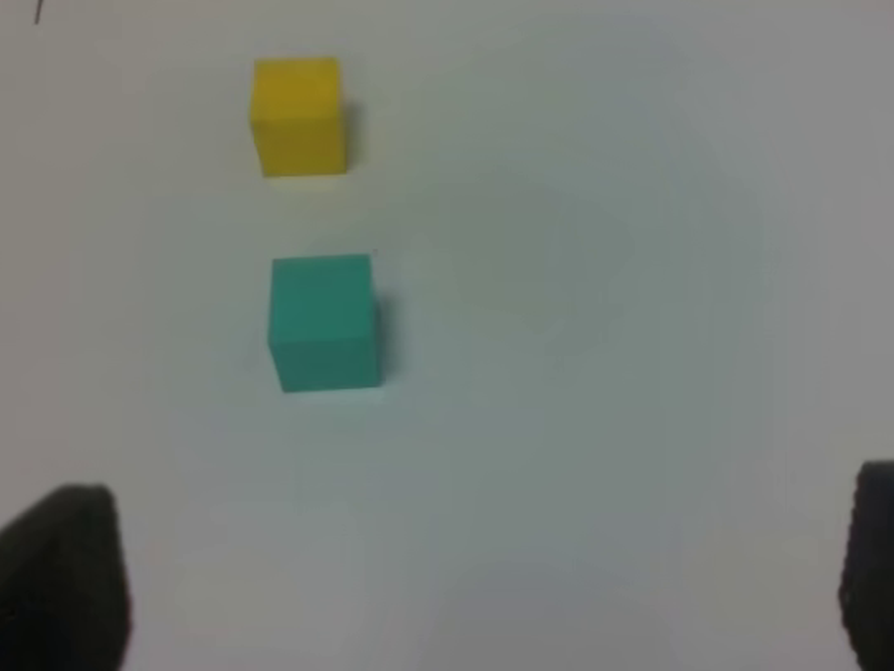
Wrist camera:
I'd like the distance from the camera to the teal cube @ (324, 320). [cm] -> I'd estimate 37.4 centimeters.
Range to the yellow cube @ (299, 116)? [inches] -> Somewhere near 17.6 inches.
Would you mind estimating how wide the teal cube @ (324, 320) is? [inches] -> I'd put it at 1.6 inches.
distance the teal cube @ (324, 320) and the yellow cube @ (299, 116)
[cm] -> About 11.7 centimeters apart.
